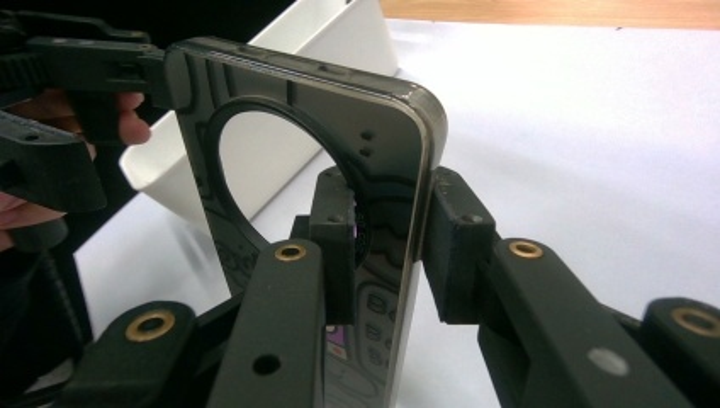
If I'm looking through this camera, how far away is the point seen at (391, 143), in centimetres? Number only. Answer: 8.3
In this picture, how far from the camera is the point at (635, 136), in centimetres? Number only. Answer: 23.2
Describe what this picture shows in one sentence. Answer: A black gripper holds a thin grey rectangular frame with a large round opening above a white surface, while another black gripper touches the frame's upper left corner.
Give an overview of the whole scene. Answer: In the foreground, the jaws of a black gripper with brass-coloured rings at its joints pinch the edge of a shiny grey frame with a large round hole. A second black gripper, with a person's fingers visible near it, reaches in from the left to the frame's corner. Behind them are a white container and a white surface, with a strip of wood-coloured surface at the top right.
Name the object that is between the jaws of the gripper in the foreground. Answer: A grey frame with a round hole
